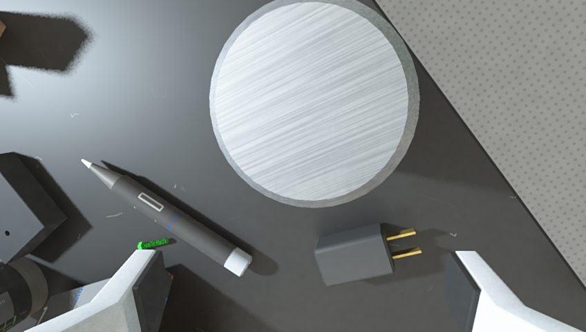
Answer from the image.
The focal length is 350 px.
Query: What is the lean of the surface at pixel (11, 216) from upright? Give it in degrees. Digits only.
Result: 90
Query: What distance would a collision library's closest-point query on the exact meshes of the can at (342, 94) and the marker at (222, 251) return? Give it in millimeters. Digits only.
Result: 86
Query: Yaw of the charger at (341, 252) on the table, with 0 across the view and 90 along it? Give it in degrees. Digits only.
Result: 19
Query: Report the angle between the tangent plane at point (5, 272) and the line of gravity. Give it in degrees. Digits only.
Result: 0
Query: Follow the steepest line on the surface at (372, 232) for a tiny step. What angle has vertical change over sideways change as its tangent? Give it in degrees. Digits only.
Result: 88
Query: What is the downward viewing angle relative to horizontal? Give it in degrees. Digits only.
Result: 74
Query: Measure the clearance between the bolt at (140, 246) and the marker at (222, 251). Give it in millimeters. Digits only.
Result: 13
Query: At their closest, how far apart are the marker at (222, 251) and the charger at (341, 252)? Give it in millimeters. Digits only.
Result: 49
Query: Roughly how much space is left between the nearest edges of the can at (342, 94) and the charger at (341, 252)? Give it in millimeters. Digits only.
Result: 47
